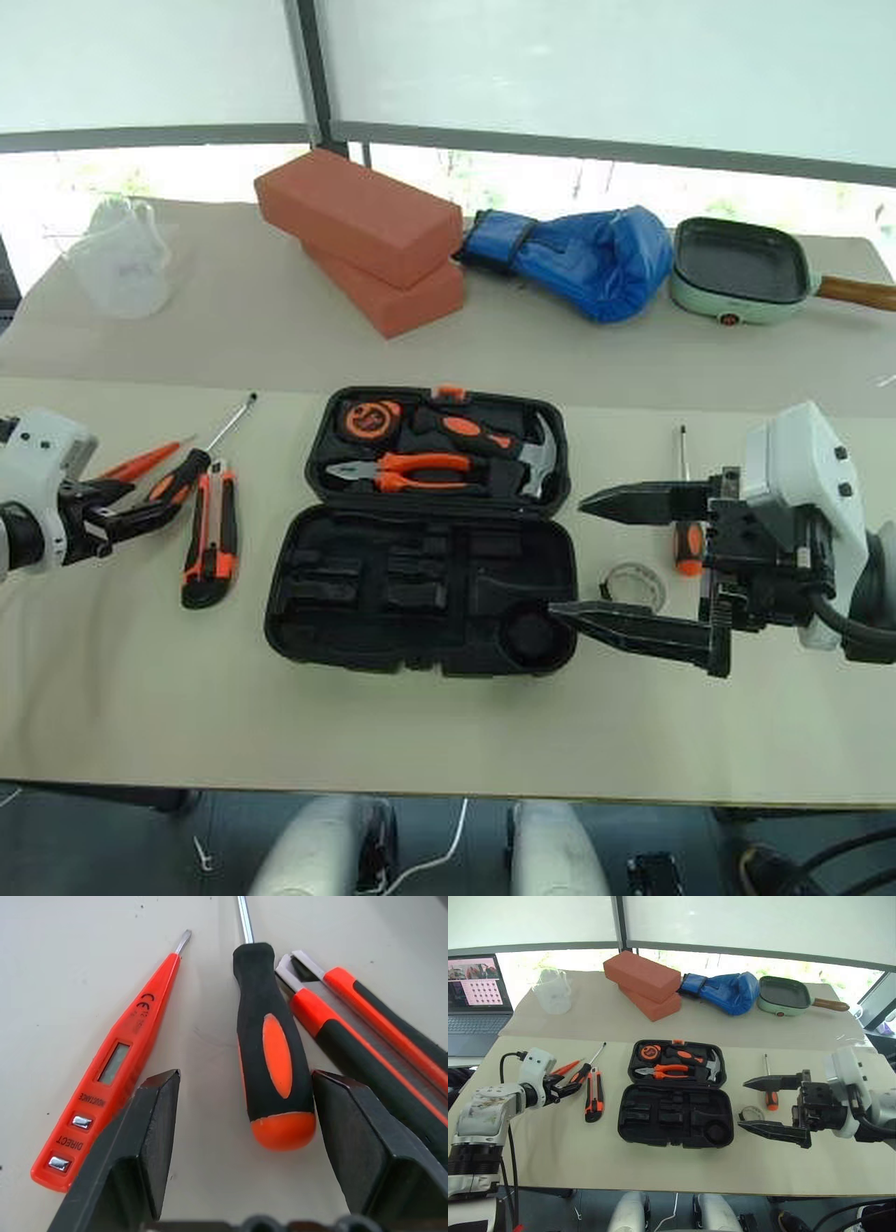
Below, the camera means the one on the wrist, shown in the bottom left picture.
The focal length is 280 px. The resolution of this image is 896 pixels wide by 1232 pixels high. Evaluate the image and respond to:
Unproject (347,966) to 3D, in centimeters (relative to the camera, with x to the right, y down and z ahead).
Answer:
(6.0, -4.8, 13.4)

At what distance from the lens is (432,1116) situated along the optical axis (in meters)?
0.09

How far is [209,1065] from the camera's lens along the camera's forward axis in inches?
4.48

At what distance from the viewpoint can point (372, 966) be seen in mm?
133

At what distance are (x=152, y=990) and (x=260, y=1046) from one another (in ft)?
0.19

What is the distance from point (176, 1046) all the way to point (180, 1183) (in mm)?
54

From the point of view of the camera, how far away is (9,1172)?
0.314 ft

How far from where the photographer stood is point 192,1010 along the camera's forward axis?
0.12 metres

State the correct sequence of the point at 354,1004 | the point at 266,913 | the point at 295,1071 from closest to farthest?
the point at 295,1071 → the point at 354,1004 → the point at 266,913

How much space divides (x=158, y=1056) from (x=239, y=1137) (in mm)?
47

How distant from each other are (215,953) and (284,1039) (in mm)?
67

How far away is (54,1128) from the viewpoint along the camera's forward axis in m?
0.10

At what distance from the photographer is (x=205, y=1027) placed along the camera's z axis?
122mm

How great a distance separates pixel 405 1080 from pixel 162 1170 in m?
0.09

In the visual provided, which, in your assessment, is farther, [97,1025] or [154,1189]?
[97,1025]

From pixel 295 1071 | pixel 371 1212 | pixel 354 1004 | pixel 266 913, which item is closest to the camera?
pixel 371 1212

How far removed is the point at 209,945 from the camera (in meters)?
0.14

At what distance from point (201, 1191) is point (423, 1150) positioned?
0.07 metres

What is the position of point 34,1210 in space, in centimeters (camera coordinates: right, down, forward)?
(-6.3, 4.9, 9.1)

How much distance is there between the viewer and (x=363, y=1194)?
0.221 ft

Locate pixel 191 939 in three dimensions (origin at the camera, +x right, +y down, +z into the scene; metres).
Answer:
(-0.017, -0.064, 0.142)

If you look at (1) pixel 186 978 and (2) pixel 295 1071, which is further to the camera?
(1) pixel 186 978
